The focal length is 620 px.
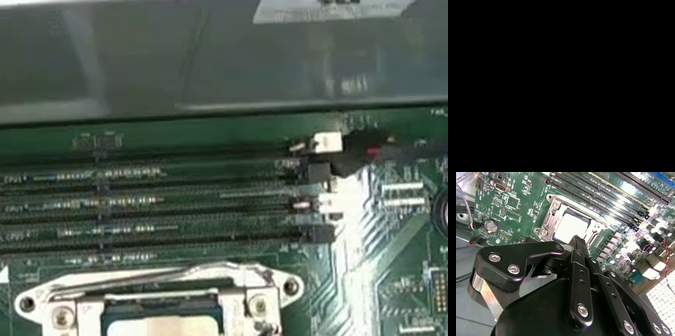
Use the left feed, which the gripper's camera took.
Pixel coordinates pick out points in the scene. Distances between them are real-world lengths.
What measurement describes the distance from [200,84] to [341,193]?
0.065m

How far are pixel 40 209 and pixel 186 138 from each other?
0.058 meters

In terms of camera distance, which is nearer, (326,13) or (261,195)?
(326,13)

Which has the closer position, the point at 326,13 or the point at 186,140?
the point at 326,13

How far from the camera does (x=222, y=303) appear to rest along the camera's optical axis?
0.215 metres

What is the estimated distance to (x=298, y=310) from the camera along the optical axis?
0.226 metres

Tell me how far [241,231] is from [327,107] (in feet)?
0.178

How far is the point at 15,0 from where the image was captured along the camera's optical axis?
0.075 metres

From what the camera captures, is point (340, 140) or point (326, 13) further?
point (340, 140)

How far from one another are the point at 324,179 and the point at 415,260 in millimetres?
51

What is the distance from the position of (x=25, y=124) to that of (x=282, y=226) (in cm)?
9.9

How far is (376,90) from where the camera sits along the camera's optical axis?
0.691ft

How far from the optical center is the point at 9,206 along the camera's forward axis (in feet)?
0.701

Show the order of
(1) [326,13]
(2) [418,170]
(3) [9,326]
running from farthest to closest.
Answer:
(2) [418,170], (3) [9,326], (1) [326,13]

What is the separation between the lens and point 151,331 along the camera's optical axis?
0.687 feet

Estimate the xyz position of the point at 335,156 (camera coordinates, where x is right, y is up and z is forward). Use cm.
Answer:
(3.7, 0.4, 21.4)

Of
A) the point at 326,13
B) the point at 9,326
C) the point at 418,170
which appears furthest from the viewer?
the point at 418,170

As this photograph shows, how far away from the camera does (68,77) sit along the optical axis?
6.59 inches

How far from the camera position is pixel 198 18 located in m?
0.126

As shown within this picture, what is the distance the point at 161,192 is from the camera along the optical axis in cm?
22.1

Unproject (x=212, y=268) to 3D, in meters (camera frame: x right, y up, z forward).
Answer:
(-0.004, -0.036, 0.220)

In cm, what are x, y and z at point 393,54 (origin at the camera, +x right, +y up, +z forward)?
(4.3, 2.9, 16.6)

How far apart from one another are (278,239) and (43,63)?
0.359 feet
